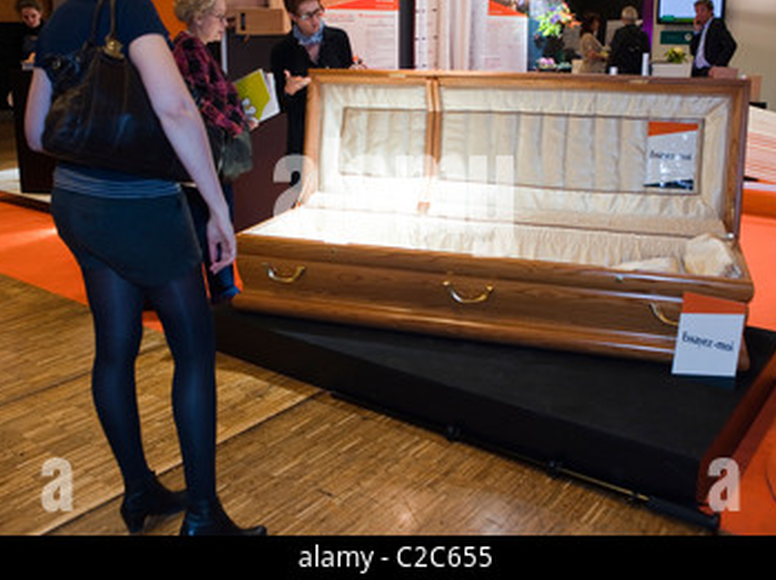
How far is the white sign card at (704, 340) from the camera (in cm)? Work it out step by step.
Edges: (709, 296), (709, 377)
Actual span ≈ 23.9 cm
Span in pixels = 377 − 296 = 81 px
Focal length ≈ 780 px
Depth = focal length × actual span ÷ span in pixels = 780 × 23.9 ÷ 81 = 230.1 cm
